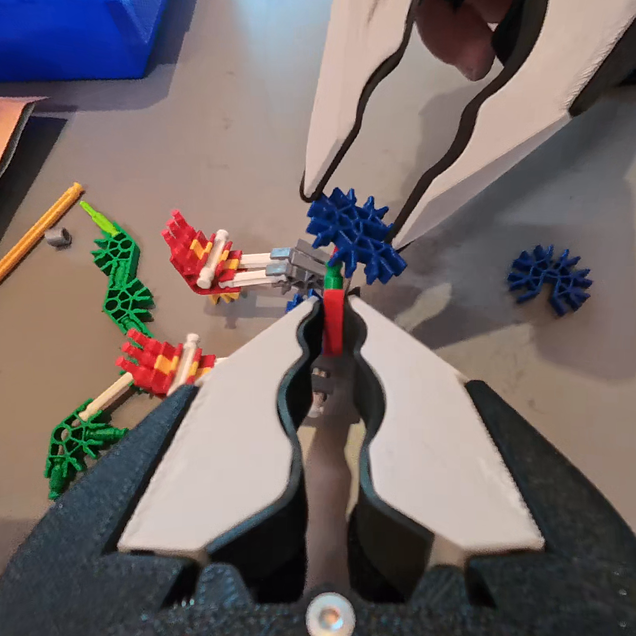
- Can you tell how far the yellow rod @ column 23, row 245 is from the camera? Give it in centimeters.
= 25.0
- the spot at column 29, row 383 further from lens than the spot at column 452, row 469
True or false?
= true
- Quick one: the spot at column 2, row 565 or the spot at column 482, row 555, which is farther out from the camera?
= spot at column 2, row 565
- Is the spot at column 168, row 70 set back farther from the camera than the spot at column 417, row 217? True or false?
= true
- How much distance lies between the spot at column 168, row 70 and the yellow rod @ column 23, row 245, point to point? Give it in centimeters.
= 15.3
- From the camera, how far is the spot at column 229, row 269? Give it in centimeters.
= 20.1
